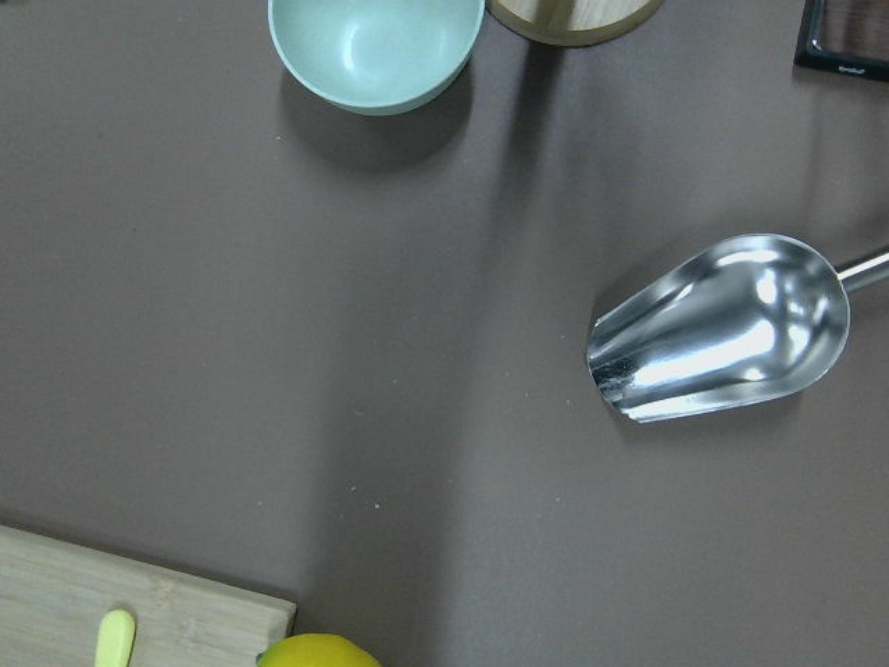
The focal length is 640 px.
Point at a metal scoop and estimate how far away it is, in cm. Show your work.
Location: (742, 325)
Opposite edges: (725, 240), (757, 401)
Apparent span = √((757 − 725)² + (401 − 240)²) = 164 px
Physical span ≈ 9.7 cm
Depth = focal length × physical span / apparent span = 640 × 9.7 / 164 = 37.9 cm
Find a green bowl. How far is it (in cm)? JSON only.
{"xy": [375, 56], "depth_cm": 44.2}
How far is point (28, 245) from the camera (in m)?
0.460
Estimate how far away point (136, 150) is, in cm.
45.9
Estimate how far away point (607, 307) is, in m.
0.422
